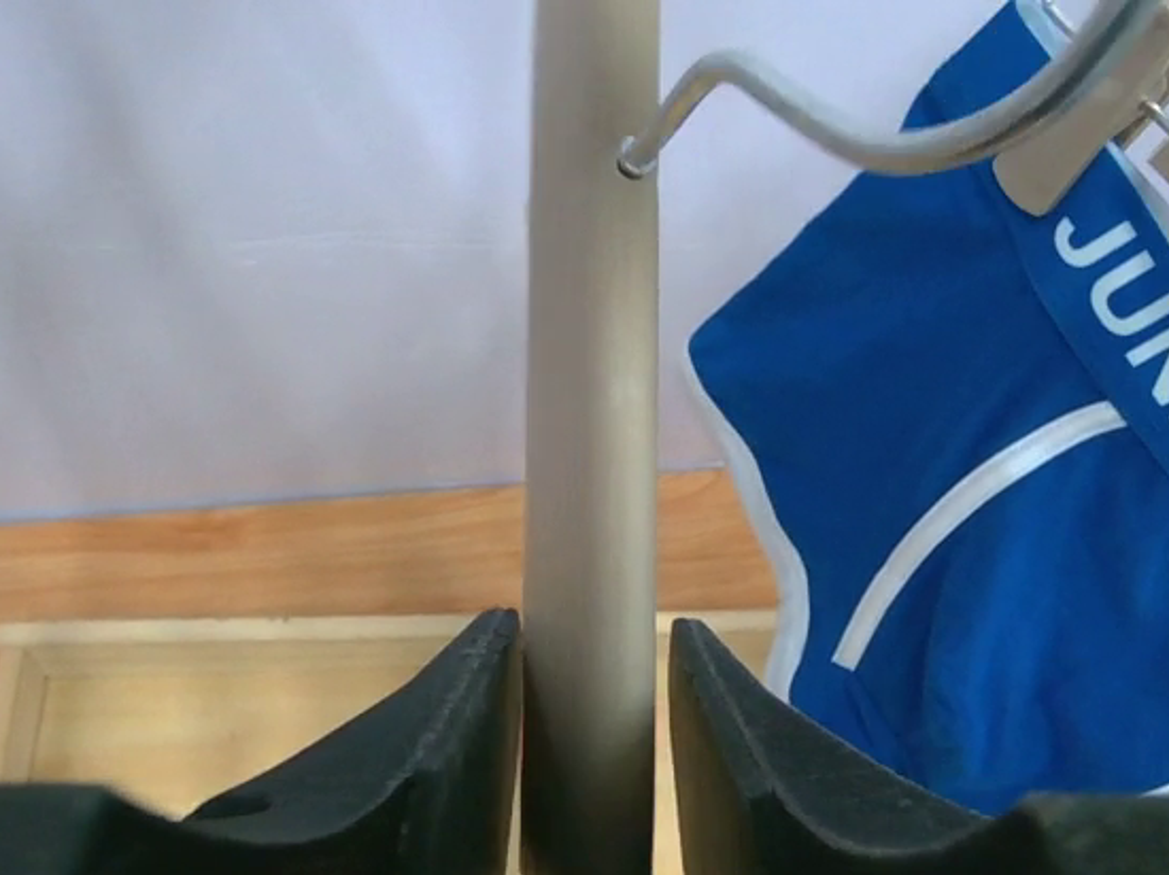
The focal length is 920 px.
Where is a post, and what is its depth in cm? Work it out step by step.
Pixel: (594, 211)
Endpoints: (527, 471), (654, 472)
Size in the image = sqrt((654 - 527)**2 + (472 - 471)**2) = 127 px
True size ~ 1.8 cm
Depth = focal length * true size / size in the image = 920 * 1.8 / 127 = 13.0 cm
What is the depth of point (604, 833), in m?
0.124
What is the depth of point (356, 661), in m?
0.564
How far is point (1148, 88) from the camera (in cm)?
20.4
